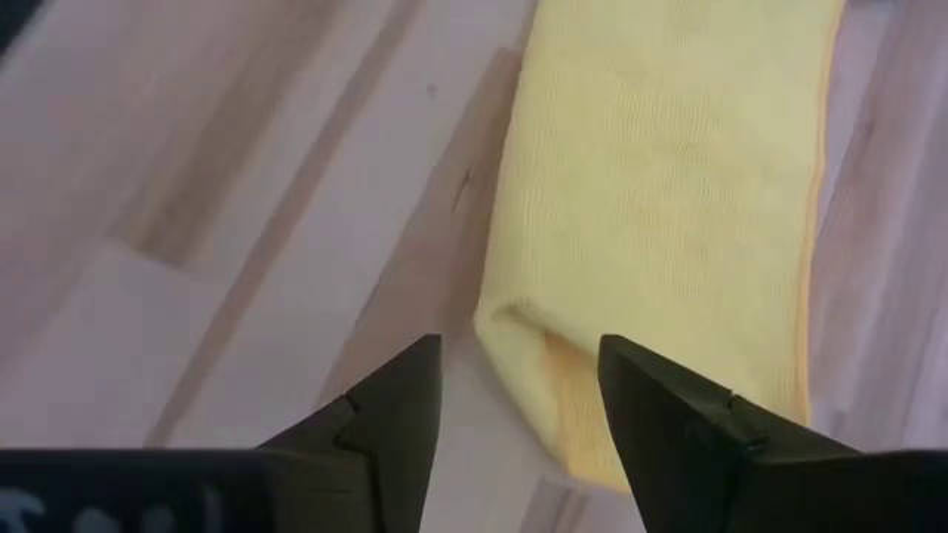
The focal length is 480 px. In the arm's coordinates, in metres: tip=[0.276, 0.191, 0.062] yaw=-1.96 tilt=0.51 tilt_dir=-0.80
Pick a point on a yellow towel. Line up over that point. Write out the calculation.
Yellow towel: at (649, 250)
Where the gripper would land: (459, 337)
Error right in the picture ≈ 0.078 m
Error up in the picture ≈ 0.035 m
Picture right, in the arm's axes = (cos(yaw), sin(yaw)) = (cos(-1.96), sin(-1.96)) = (-0.379, -0.925)
Picture up, in the arm's axes = (-sin(yaw), cos(yaw)) = (0.925, -0.379)
Move = error right * picture right + error up * picture up = 0.078 * (-0.379, -0.925) + 0.035 * (0.925, -0.379) = (0.003, -0.085) m
Goal = tip + move = (0.276, 0.191) + (0.003, -0.085) = (0.279, 0.106) m
Length of the move = sqrt(0.003^2 + (-0.085)^2) = 0.085 m
Lined up already (within 0.02 m)? 0.085 >= 0.02, so no
